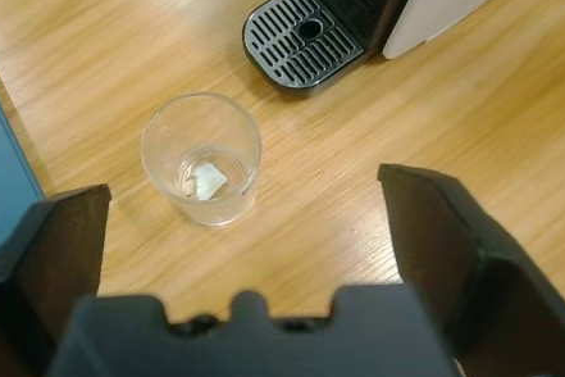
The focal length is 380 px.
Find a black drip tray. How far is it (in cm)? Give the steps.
Pixel: (296, 41)
Edge pixels: (265, 4), (329, 79)
Apparent span = sqrt((329 - 265)^2 + (79 - 4)^2) = 99 px
Real span: about 8.2 cm
Depth = focal length * real span / apparent span = 380 * 8.2 / 99 = 31.5 cm
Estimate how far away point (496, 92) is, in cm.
31.2
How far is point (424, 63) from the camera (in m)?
0.320
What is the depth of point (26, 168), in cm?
30.4
